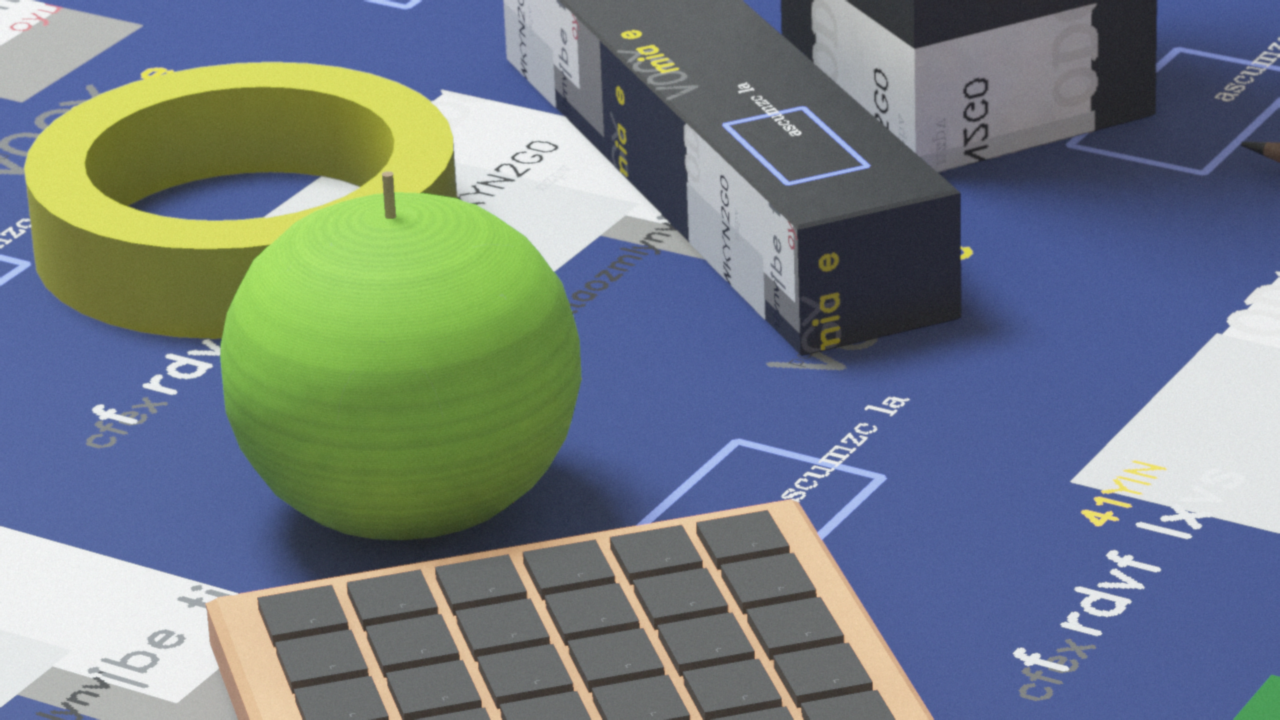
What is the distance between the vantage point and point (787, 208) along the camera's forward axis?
1097 mm

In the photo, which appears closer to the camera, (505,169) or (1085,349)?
(1085,349)

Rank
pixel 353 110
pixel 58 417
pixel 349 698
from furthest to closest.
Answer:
pixel 353 110, pixel 58 417, pixel 349 698

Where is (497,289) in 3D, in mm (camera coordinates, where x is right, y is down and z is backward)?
(-30, -15, -1005)

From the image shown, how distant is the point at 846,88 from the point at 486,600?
0.885 ft

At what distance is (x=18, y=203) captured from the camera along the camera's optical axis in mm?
1194

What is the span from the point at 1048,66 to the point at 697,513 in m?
0.204

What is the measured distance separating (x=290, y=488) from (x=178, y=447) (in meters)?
0.071

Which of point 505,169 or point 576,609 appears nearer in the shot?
point 576,609

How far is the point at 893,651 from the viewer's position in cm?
98.9

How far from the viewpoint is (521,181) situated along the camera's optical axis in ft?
3.916

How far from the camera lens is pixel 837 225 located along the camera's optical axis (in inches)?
43.02

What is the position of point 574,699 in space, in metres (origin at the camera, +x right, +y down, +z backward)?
(-0.013, 0.068, -0.945)

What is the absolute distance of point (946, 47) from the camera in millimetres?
1173

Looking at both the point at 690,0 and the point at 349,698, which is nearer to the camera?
the point at 349,698

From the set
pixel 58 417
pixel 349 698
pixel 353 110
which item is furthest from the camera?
pixel 353 110

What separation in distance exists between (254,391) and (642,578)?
93 mm

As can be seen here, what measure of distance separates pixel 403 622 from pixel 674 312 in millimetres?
177

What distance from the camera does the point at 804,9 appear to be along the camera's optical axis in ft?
3.999

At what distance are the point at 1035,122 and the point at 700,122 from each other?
0.334 feet

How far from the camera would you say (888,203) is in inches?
43.20

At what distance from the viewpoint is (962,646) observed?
3.246 feet

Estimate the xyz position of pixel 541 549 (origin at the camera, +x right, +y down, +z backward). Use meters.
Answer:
(-0.021, 0.040, -0.998)
